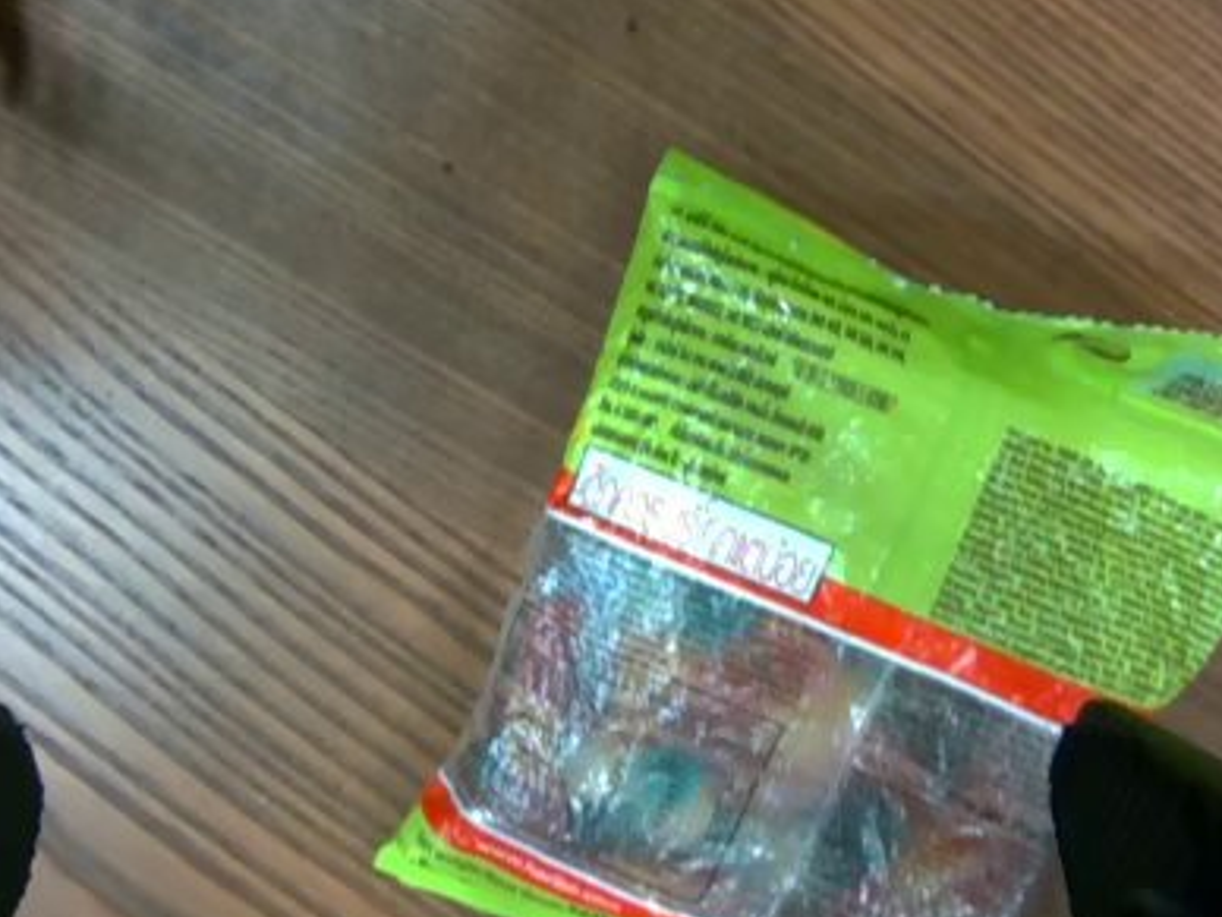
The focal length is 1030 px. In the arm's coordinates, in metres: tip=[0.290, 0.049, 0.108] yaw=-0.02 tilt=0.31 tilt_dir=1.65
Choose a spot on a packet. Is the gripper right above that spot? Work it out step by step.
Packet: pixel (921, 505)
Where the gripper would land: (564, 496)
Error right in the picture: about 0.066 m
Error up in the picture: about 0.001 m
Picture right, in the arm's axes = (cos(yaw), sin(yaw)) = (cos(-0.02), sin(-0.02)) = (1.000, -0.020)
Picture up, in the arm's axes = (-sin(yaw), cos(yaw)) = (0.020, 1.000)
Move = error right * picture right + error up * picture up = 0.066 * (1.000, -0.020) + 0.001 * (0.020, 1.000) = (0.066, 0.000) m
New position = tip + move = (0.290, 0.049) + (0.066, 0.000) = (0.356, 0.049) m
Length of the move = sqrt(0.066^2 + 0.000^2) = 0.066 m
Lined up (within 0.02 m)? 0.066 >= 0.02, so no
